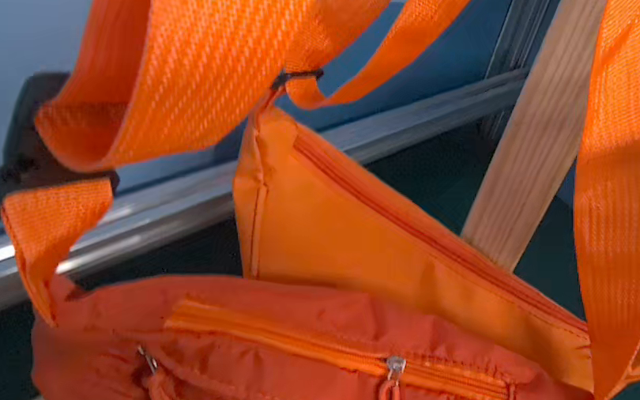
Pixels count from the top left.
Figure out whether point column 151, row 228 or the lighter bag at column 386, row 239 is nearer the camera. It's the lighter bag at column 386, row 239.
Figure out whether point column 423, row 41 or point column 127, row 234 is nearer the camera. It's point column 423, row 41.
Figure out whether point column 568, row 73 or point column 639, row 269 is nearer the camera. It's point column 639, row 269.
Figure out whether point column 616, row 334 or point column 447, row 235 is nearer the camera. It's point column 616, row 334.
